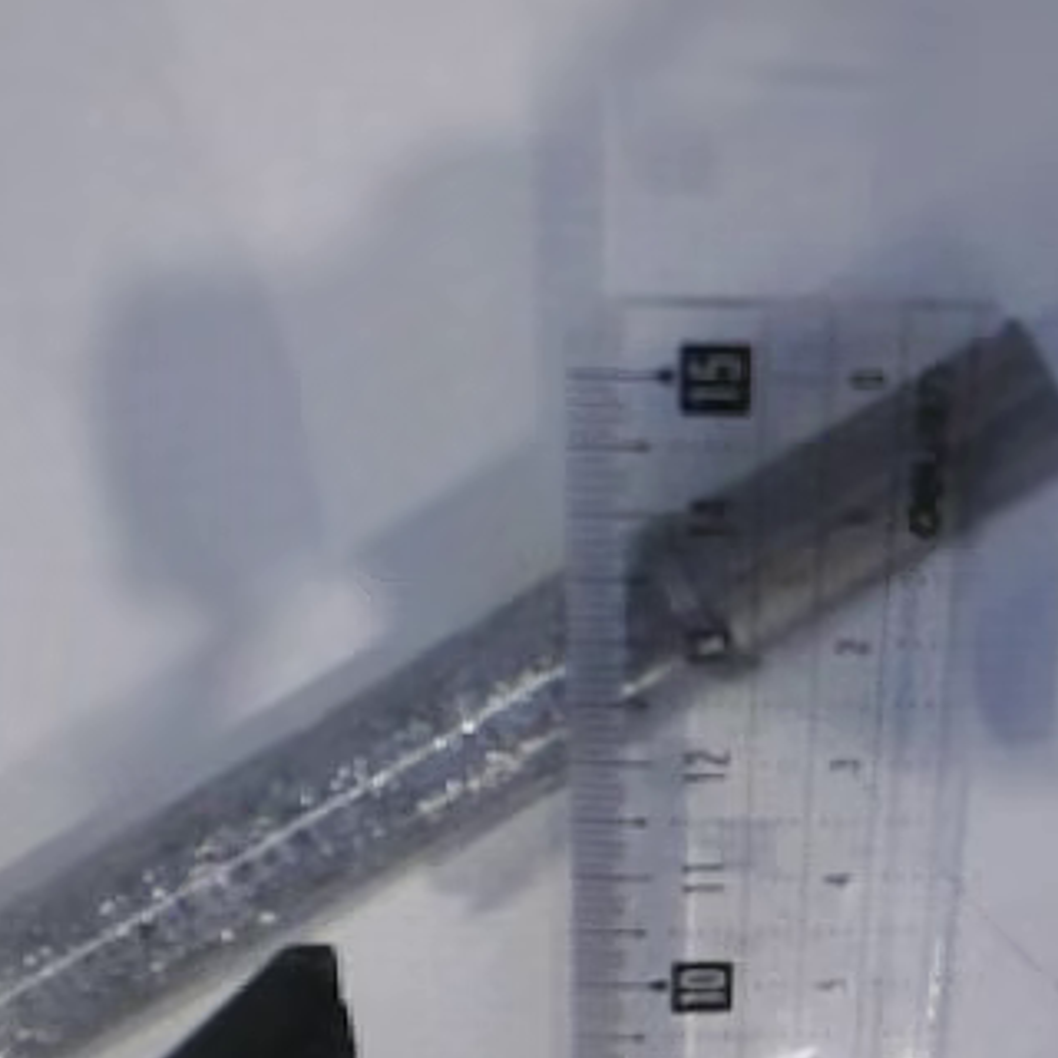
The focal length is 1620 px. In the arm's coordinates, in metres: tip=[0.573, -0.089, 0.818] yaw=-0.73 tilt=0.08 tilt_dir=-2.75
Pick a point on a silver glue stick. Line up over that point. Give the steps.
Silver glue stick: pixel (266, 857)
Spot straight below the gripper: (719, 814)
Offset right in the image ≈ -0.039 m
Offset up in the image ≈ -0.001 m
Image right, in the arm's axes = (cos(yaw), sin(yaw)) = (cos(-0.73), sin(-0.73)) = (0.745, -0.667)
Image up, in the arm's axes = (-sin(yaw), cos(yaw)) = (0.667, 0.745)
Move = offset right · image right + offset up · image up = -0.039 · (0.745, -0.667) + (-0.001) · (0.667, 0.745) = (-0.030, 0.025) m
New position = tip + move = (0.573, -0.089) + (-0.030, 0.025) = (0.543, -0.064) m
Distance to move = √((-0.030)² + 0.025²) = 0.039 m
Lined up already (within 0.02 m)? 0.039 ≥ 0.02, so no
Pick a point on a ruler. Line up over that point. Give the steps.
Ruler: pixel (758, 1010)
Spot straight below the gripper: (719, 814)
Offset right in the image ≈ 0.004 m
Offset up in the image ≈ -0.021 m
Image right, in the arm's axes = (cos(yaw), sin(yaw)) = (cos(-0.73), sin(-0.73)) = (0.745, -0.667)
Image up, in the arm's axes = (-sin(yaw), cos(yaw)) = (0.667, 0.745)
Move = offset right · image right + offset up · image up = 0.004 · (0.745, -0.667) + (-0.021) · (0.667, 0.745) = (-0.011, -0.018) m
New position = tip + move = (0.573, -0.089) + (-0.011, -0.018) = (0.562, -0.107) m
Distance to move = √((-0.011)² + (-0.018)²) = 0.021 m
Lined up already (within 0.02 m)? 0.021 ≥ 0.02, so no
